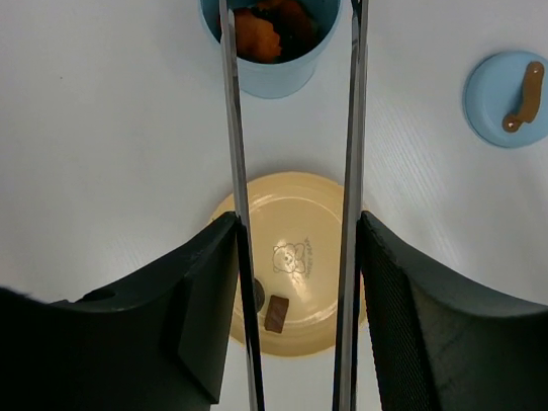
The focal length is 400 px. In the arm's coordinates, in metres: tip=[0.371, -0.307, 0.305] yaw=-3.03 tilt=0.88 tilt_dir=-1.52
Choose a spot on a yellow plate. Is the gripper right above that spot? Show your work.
Yellow plate: at (294, 207)
Spot straight below the gripper: (280, 190)
Offset right in the image ~ 0.016 m
Offset up in the image ~ -0.019 m
Image right, in the arm's axes = (cos(yaw), sin(yaw)) = (cos(-3.03), sin(-3.03)) = (-0.994, -0.111)
Image up, in the arm's axes = (-sin(yaw), cos(yaw)) = (0.111, -0.994)
Move = offset right * image right + offset up * image up = 0.016 * (-0.994, -0.111) + (-0.019) * (0.111, -0.994) = (-0.018, 0.017) m
Target = tip + move = (0.371, -0.307) + (-0.018, 0.017) = (0.353, -0.290) m
Distance to move = sqrt((-0.018)**2 + 0.017**2) = 0.025 m
Lined up (within 0.02 m)? 0.025 >= 0.02, so no
